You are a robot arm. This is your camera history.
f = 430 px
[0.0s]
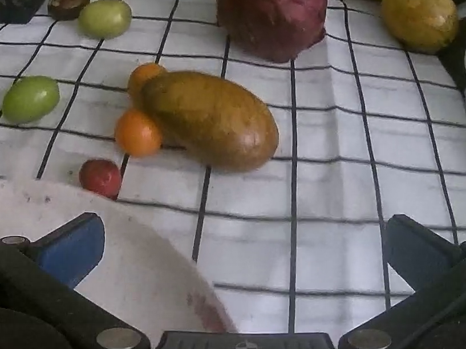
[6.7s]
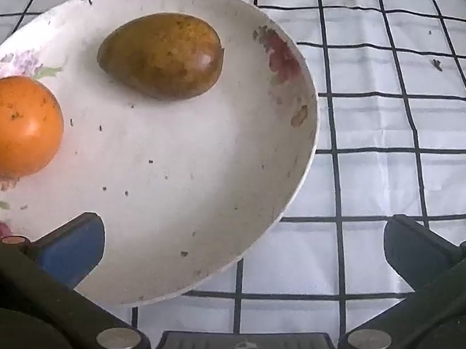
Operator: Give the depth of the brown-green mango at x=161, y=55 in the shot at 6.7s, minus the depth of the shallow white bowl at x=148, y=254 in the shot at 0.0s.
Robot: 0.051 m.
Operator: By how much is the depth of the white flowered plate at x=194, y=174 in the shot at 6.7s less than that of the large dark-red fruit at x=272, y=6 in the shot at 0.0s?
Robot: 0.042 m.
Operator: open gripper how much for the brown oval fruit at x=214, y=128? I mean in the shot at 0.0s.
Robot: 0.042 m.
